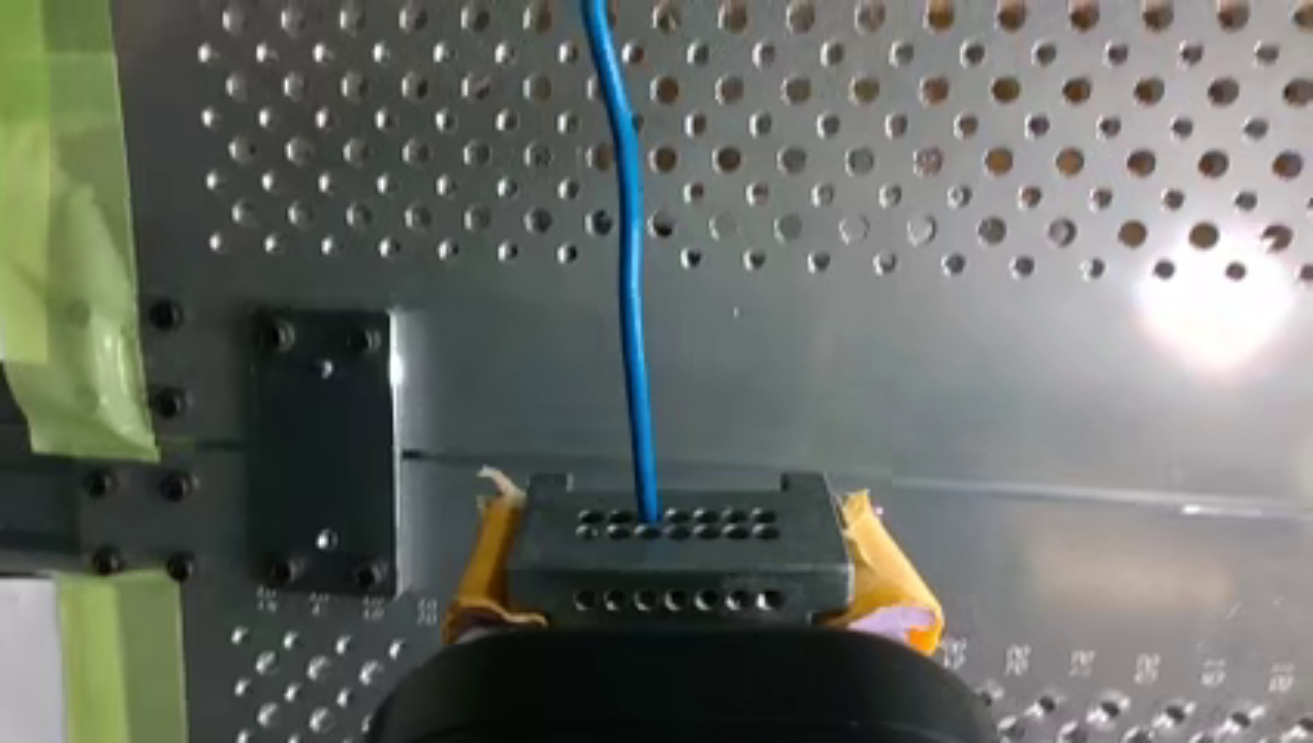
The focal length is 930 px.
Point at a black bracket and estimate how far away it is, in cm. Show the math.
Location: (320, 509)
Edge pixels: (323, 311), (323, 589)
Apparent size = 589 - 311 = 278 px
Real size ≈ 9.7 cm
Distance from the camera = focal length × real size / apparent size = 930 × 9.7 / 278 = 32.4 cm
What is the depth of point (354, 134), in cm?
30.2
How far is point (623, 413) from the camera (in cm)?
30.7
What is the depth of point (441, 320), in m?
0.31
